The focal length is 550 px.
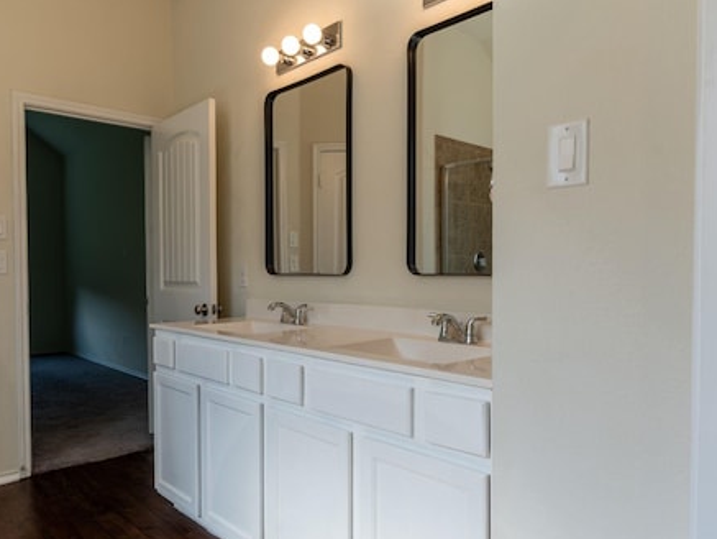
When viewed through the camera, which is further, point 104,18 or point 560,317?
point 104,18

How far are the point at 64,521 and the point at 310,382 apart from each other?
58.4 inches

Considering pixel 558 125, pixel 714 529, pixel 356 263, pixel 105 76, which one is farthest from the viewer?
pixel 105 76

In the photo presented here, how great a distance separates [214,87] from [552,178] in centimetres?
253

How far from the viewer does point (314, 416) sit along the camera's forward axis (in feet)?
5.50

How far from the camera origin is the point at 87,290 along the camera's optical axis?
6.27 meters

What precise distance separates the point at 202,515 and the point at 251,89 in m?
2.04

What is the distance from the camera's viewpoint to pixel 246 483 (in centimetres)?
195

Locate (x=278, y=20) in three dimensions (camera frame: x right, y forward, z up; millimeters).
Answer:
(-393, 2663, 1202)

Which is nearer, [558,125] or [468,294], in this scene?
[558,125]

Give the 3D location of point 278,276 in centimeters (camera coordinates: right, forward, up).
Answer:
(-40, 267, -4)

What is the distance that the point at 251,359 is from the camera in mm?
1909

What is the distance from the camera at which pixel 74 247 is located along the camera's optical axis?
6.52m

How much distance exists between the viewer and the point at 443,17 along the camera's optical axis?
1952mm

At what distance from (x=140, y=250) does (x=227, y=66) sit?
307cm

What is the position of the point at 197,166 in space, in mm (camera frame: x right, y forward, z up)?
(-856, 2873, 543)

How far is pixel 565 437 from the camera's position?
99 cm

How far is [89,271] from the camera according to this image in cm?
623

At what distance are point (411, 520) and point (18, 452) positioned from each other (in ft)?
7.83

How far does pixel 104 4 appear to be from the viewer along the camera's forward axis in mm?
3149

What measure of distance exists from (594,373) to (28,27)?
3.22 m

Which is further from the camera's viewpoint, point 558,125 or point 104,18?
point 104,18

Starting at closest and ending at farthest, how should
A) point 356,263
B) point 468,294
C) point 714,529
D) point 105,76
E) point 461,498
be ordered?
point 714,529 → point 461,498 → point 468,294 → point 356,263 → point 105,76
